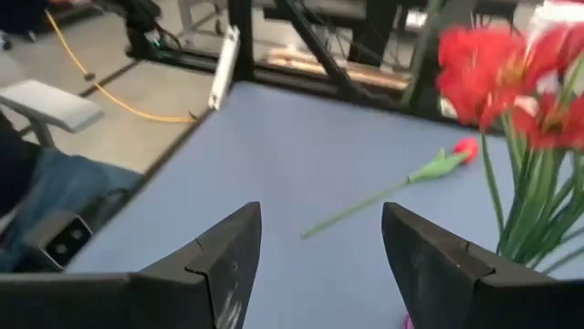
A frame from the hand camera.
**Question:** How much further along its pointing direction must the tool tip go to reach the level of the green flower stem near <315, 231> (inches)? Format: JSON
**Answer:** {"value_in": 8.3}

